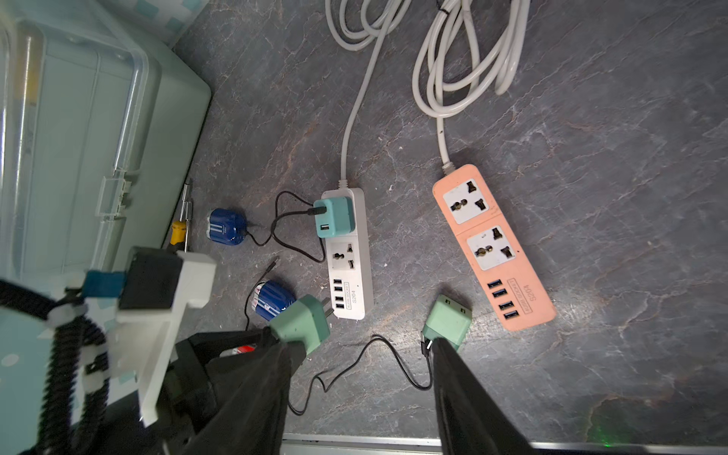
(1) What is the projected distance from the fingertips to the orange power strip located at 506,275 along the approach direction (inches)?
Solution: 5.6
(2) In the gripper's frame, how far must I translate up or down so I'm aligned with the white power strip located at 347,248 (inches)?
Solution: 3.5 down
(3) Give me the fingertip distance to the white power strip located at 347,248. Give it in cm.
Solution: 23.5
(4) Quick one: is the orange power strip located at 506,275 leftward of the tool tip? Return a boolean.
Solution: false
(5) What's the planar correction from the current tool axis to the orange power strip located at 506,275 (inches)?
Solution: 5.7 to the right / 2.8 down
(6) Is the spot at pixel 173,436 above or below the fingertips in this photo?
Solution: below
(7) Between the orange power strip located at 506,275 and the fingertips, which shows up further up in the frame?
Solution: the orange power strip located at 506,275
